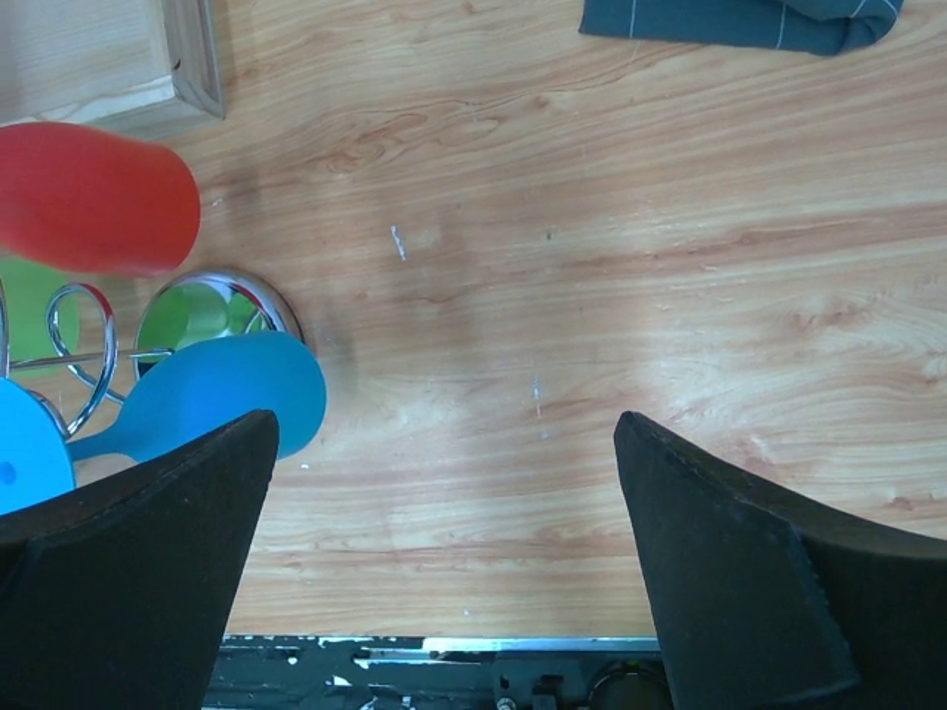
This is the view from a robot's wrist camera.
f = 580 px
1. How far forward, along the gripper's axis, is the dark cloth seen at (804, 25) from the tips of the jaws? I need it in inches. Answer in a sentence.
The dark cloth seen at (804, 25) is 11 inches ahead.
2. Tell me whether the dark cloth seen at (804, 25) sits left of the fingers.
No
